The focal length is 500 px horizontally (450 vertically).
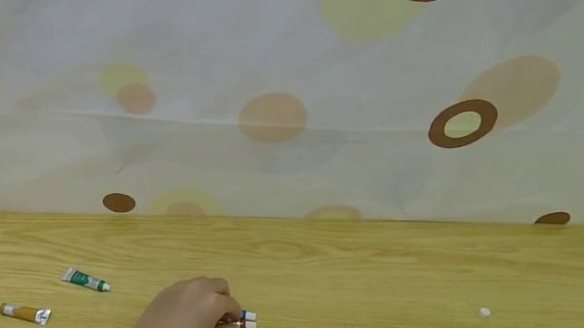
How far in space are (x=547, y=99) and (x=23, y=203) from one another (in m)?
0.641

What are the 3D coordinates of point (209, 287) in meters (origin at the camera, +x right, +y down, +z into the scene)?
(-0.079, 0.133, 0.476)

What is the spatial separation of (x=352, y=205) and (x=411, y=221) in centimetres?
8.8

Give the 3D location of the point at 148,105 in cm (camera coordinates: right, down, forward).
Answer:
(-15.4, -7.0, 52.9)

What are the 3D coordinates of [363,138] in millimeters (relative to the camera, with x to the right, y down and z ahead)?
(79, -31, 601)

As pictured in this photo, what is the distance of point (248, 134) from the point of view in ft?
1.885

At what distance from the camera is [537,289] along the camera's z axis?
25.60 inches

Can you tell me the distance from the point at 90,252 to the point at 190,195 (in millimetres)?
151

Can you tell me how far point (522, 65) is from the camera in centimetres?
56.3

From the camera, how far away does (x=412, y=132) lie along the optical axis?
1.979 ft

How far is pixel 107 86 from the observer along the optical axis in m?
0.504

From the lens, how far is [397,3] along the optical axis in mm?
487

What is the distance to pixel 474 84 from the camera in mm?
570

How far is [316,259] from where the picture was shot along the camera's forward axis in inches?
25.15

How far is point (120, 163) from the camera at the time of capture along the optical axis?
0.592 m
